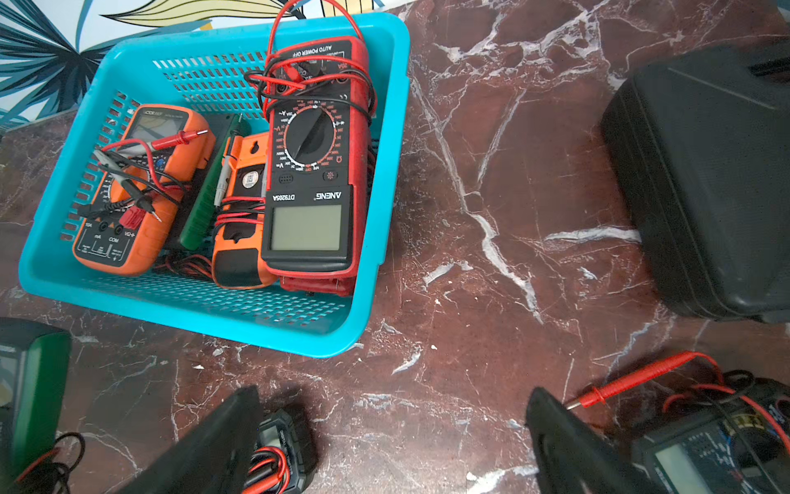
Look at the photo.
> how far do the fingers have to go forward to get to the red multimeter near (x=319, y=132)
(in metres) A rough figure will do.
roughly 0.18 metres
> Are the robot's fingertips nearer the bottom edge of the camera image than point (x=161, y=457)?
no
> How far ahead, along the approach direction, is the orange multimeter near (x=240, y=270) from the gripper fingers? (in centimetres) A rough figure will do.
roughly 17 centimetres
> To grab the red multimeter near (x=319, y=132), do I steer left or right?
left
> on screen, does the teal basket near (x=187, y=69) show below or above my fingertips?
above
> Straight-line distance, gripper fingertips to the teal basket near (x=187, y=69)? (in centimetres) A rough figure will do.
roughly 39 centimetres
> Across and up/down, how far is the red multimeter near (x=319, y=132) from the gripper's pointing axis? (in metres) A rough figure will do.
left by 0.06 metres and up by 0.06 metres
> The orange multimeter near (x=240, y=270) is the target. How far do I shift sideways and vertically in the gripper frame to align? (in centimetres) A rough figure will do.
left by 15 centimetres and down by 6 centimetres
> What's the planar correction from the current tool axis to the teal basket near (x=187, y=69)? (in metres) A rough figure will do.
left by 0.23 metres and up by 0.11 metres
